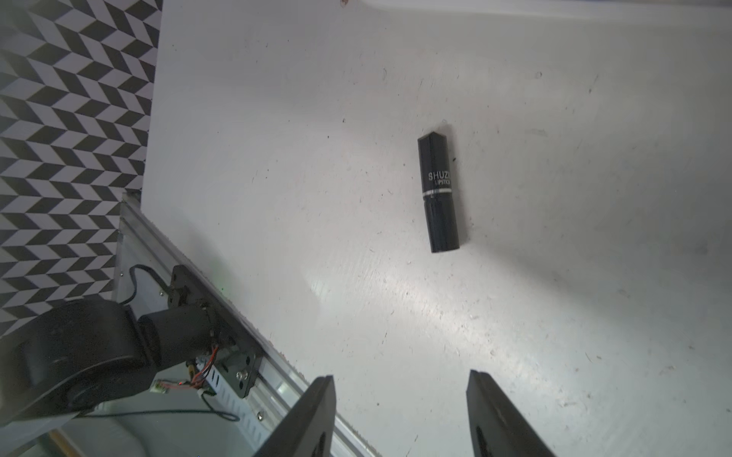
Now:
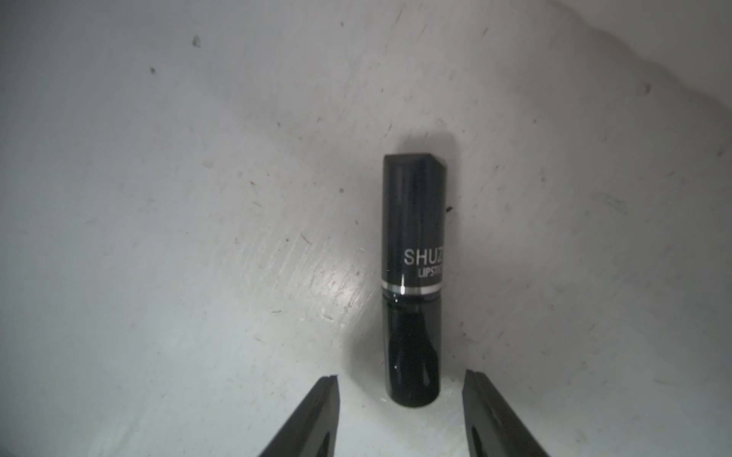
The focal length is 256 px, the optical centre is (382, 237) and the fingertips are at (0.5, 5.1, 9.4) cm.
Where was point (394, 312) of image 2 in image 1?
[429, 204]
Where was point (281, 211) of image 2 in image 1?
[379, 182]
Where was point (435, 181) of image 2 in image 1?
[439, 141]
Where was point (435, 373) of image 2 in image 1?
[452, 233]
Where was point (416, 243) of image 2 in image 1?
[432, 170]
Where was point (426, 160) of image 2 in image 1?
[432, 133]
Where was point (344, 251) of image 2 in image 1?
[407, 193]
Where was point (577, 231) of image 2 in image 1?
[521, 152]
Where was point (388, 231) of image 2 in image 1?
[422, 171]
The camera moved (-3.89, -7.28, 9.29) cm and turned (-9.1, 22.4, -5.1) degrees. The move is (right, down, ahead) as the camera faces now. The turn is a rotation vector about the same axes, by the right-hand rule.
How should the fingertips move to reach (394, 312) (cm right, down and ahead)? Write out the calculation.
In image 1: (429, 204)
Lens distortion: small
Corrected for the turn = (429, 204) rotated by (9.1, -22.4, 5.1) degrees = (332, 161)
Parallax in y = 161 − 312 = -151 px
Pixels from centre = 161 − 237 = -76 px
Depth = (focal length × move down − pixels from centre × move ahead) ÷ parallax = (256 × (-7.28) − (-76) × 9.29) ÷ (-151) = (-1863.68 − (-706.04)) ÷ (-151) = -1157.64 ÷ (-151) = 7.7 cm
Right of the camera = (x − centre x) × depth ÷ focal length = (394 − 382) × 7.7 ÷ 256 = 0.4 cm
Down from the camera = (y − centre y) × depth ÷ focal length = (312 − 237) × 7.7 ÷ 256 = 2.3 cm
From the fingertips = (right, down, depth) − fingertips = (0.4, 2.3, 7.7) − (0.5, 5.1, 9.4) = (-0.1, -2.8, -1.7) cm
Between the fingers? no
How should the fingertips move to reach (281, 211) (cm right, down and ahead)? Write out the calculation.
In image 1: (379, 182)
Lens distortion: small, but non-square pixels can throw off triangulation
Depth ≈ 9.9 cm
Right of the camera = (x − centre x) × depth ÷ focal length = (281 − 382) × 9.9 ÷ 256 = -3.9 cm
Down from the camera = (y − centre y) × depth ÷ focal length = (211 − 237) × 9.9 ÷ 256 = -1.0 cm
From the fingertips = (right, down, depth) − fingertips = (-3.9, -1.0, 9.9) − (0.5, 5.1, 9.4) = (-4.4, -6.1, 0.5) cm
Between the fingers? no
